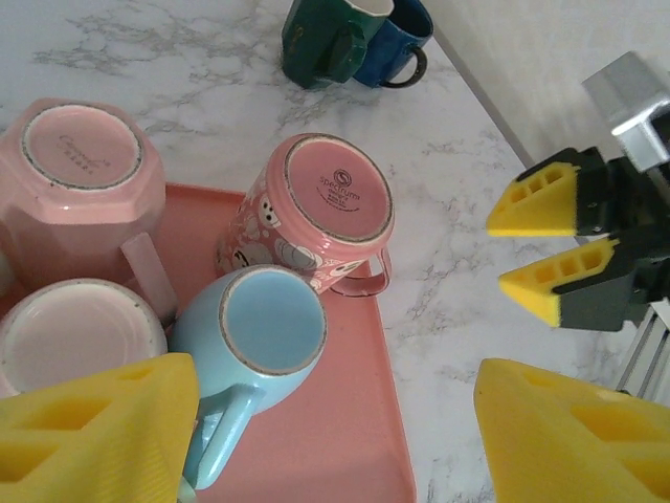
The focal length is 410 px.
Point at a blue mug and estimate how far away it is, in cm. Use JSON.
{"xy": [252, 330], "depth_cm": 19.4}
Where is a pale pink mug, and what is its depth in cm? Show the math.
Location: (315, 215)
Edges: (245, 198), (392, 227)
Span in pixels = sqrt((392 - 245)^2 + (227 - 198)^2) = 150 px
Real span ≈ 9.0 cm
Distance from the camera = focal length * real span / span in pixels = 410 * 9.0 / 150 = 24.6 cm
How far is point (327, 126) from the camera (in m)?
0.438
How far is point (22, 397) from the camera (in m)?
0.070
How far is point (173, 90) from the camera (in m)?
0.359
